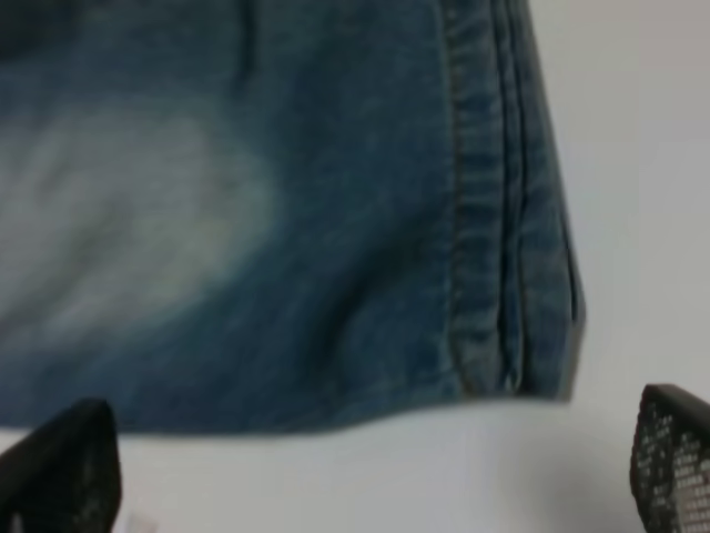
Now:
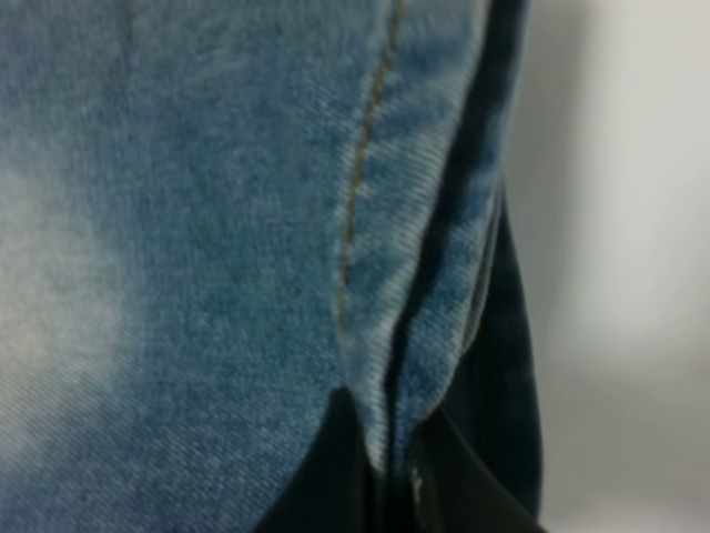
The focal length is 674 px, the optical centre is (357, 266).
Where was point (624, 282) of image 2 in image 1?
out of view
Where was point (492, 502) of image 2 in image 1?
on the gripper
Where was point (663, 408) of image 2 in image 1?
out of view
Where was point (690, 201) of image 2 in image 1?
out of view
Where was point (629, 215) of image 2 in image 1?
out of view
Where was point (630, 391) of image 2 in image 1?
out of view
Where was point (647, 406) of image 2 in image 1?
out of view
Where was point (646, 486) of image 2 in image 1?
out of view
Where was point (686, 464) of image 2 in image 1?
out of view
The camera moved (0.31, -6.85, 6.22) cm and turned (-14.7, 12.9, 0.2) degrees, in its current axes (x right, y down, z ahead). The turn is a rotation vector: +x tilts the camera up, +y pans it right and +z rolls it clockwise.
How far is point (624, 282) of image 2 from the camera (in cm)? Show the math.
In image 1: out of view, so can't triangulate
Estimated depth ≈ 19.1 cm
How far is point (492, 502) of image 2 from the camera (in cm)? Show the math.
In image 1: it moves with the camera, so can't triangulate
Estimated depth ≈ 8.5 cm
